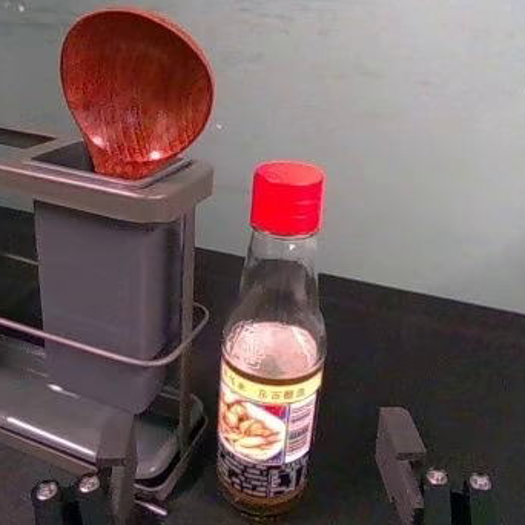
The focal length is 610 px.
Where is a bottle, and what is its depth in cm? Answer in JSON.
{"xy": [272, 359], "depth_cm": 25.5}
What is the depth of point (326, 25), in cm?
75.3
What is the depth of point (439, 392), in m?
0.40
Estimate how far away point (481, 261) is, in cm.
79.2
